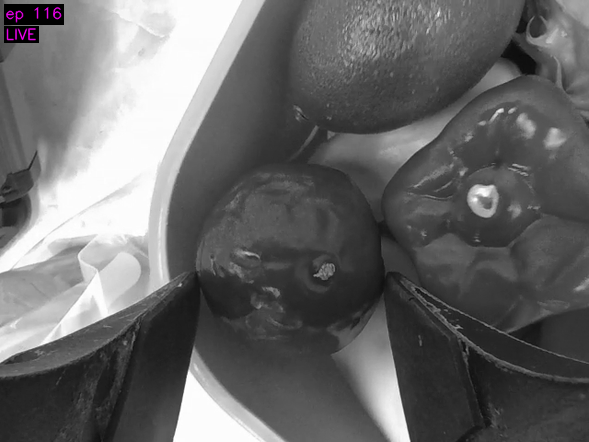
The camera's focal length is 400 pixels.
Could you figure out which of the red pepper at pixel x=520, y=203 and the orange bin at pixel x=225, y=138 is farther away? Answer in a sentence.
Comparing the red pepper at pixel x=520, y=203 with the orange bin at pixel x=225, y=138, the object at greater depth is the orange bin.
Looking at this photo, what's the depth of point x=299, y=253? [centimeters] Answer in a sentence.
Point x=299, y=253 is at a depth of 12.8 centimetres.
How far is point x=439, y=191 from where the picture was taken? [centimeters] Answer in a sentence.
The estimated depth of point x=439, y=191 from the camera is 12.5 centimetres.
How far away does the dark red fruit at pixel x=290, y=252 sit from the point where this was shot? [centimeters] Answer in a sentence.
The dark red fruit at pixel x=290, y=252 is at a depth of 12.8 centimetres.
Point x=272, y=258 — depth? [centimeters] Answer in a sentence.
The camera's distance to point x=272, y=258 comes out to 12.8 centimetres.
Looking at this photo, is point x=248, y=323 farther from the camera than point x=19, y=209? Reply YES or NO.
NO
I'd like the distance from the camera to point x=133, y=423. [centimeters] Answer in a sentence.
Relative to the camera, point x=133, y=423 sits at a depth of 8.8 centimetres.
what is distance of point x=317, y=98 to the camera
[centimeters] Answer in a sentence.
In this image, the depth of point x=317, y=98 is roughly 13.9 centimetres.
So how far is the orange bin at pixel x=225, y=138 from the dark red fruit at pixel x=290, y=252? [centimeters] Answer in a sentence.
The vector from the orange bin at pixel x=225, y=138 to the dark red fruit at pixel x=290, y=252 has a length of 5.7 centimetres.
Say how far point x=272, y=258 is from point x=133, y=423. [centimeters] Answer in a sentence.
The distance from point x=272, y=258 to point x=133, y=423 is 5.9 centimetres.
